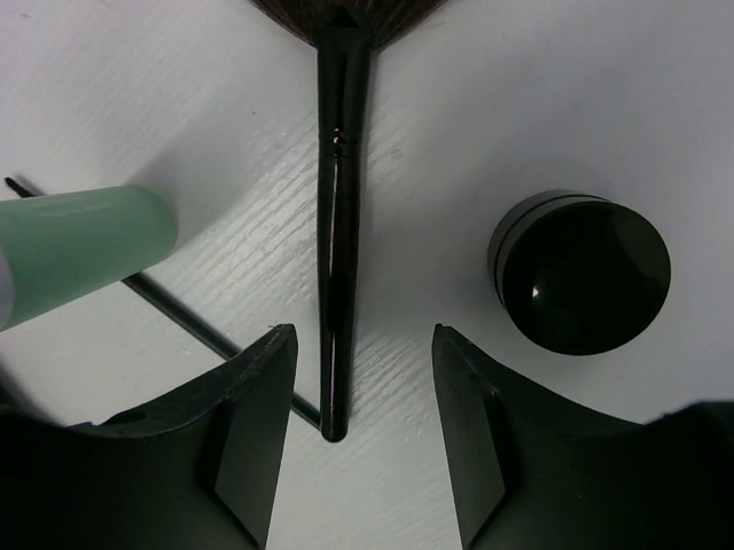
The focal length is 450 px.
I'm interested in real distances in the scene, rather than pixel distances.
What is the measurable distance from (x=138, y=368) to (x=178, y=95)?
111mm

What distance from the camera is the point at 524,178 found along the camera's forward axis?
5.94 inches

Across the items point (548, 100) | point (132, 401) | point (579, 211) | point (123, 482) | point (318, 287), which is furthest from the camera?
point (132, 401)

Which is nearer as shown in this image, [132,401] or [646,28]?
[646,28]

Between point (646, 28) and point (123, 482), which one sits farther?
point (646, 28)

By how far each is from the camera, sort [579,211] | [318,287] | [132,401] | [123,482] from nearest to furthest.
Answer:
[123,482]
[579,211]
[318,287]
[132,401]

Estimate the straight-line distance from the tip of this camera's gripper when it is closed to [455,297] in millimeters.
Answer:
39

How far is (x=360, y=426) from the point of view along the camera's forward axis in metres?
0.182

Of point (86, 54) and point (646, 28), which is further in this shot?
point (86, 54)

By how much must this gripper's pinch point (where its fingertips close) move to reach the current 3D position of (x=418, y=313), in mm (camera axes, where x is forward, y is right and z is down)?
(18, 20, -6)

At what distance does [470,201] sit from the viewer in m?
0.155

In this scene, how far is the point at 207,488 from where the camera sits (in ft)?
0.230

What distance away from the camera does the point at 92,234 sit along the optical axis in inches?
4.98

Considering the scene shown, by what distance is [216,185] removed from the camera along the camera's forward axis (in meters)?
0.164

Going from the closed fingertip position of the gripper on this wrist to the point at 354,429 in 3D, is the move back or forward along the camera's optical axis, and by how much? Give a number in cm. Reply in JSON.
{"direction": "forward", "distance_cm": 3.4}

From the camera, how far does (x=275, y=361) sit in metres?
0.119

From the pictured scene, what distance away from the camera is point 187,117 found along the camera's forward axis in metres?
0.159

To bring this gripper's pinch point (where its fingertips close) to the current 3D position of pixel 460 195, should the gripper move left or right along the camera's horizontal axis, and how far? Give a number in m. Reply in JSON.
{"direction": "right", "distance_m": 0.033}

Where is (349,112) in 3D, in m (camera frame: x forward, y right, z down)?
(0.145, -0.004, -0.052)

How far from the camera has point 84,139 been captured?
0.166 metres

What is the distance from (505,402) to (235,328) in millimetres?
123

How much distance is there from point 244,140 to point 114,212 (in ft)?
0.162

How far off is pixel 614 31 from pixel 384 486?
0.185 m

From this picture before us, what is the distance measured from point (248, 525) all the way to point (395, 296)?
9.3cm

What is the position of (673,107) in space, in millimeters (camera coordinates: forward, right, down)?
(140, 98, -52)

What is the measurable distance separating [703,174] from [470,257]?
78mm

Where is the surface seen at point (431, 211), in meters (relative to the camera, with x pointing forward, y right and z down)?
(0.157, 0.024, -0.021)
